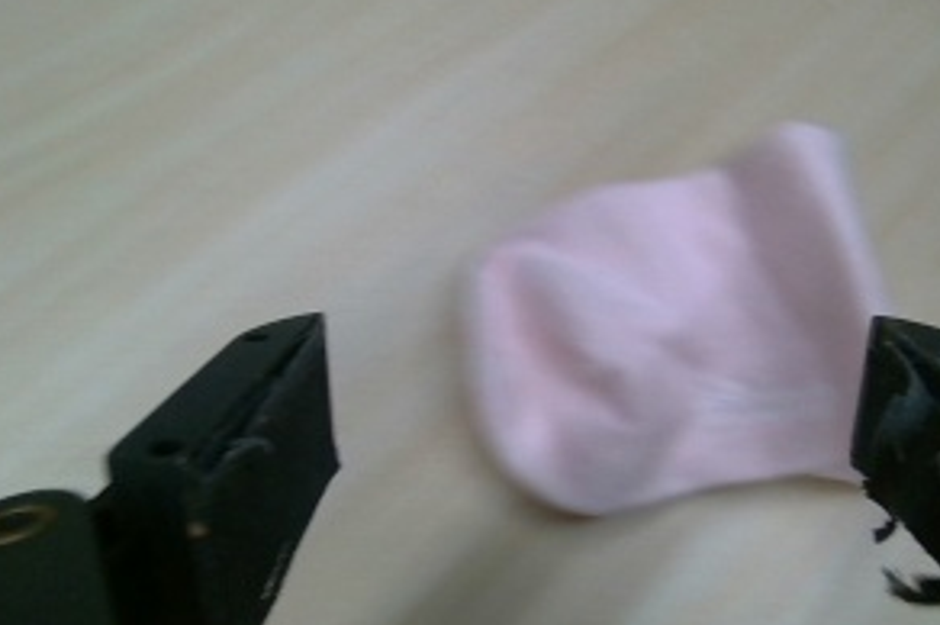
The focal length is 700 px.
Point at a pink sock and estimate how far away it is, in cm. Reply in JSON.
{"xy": [674, 304], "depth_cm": 19.2}
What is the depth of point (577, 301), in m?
0.191
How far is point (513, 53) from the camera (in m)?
0.225
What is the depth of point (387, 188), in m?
0.197
